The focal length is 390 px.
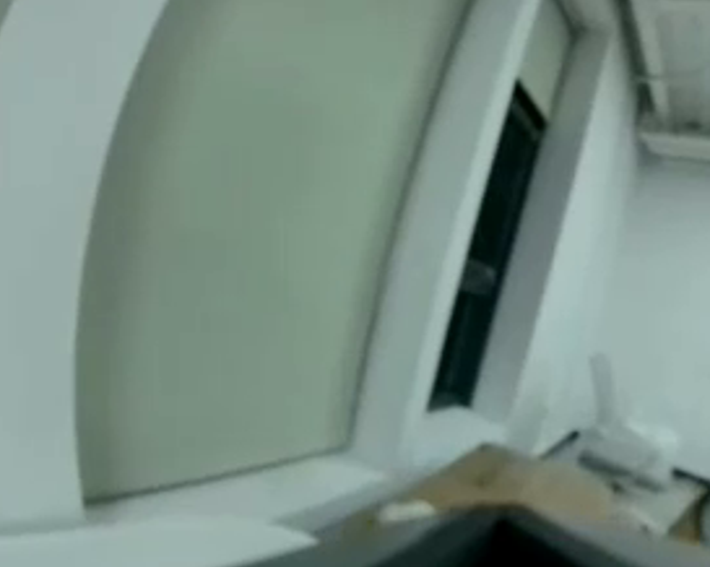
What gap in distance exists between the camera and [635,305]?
2.58 metres

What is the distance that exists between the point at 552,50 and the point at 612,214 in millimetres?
1321

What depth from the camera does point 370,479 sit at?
1.11 meters

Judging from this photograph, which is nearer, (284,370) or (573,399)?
(284,370)

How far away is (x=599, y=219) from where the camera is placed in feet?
6.84

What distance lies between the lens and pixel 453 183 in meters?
1.10

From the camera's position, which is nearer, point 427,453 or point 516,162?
point 427,453

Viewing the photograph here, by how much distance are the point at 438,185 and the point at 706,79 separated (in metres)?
2.46

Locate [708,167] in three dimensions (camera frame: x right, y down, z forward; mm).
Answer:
(2734, -1033, 2238)

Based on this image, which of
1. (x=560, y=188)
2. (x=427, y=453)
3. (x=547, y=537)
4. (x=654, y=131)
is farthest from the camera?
(x=654, y=131)

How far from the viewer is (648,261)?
8.334 ft

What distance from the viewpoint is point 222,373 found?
3.117 ft

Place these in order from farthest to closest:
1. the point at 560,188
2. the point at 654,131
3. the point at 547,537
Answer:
1. the point at 654,131
2. the point at 560,188
3. the point at 547,537

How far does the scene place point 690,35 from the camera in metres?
1.55

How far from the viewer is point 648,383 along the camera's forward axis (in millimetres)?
2434

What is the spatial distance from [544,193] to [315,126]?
129.6 centimetres

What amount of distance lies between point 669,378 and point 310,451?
9.180 feet

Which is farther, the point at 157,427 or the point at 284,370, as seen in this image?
the point at 284,370

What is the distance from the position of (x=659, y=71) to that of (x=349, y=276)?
236.7 centimetres

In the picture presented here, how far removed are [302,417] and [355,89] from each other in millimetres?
902

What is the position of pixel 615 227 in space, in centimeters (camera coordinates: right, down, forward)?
(187.9, -45.6, 244.8)

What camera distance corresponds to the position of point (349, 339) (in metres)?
1.19

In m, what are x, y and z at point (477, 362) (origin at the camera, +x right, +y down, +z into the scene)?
(0.609, 0.409, 1.910)
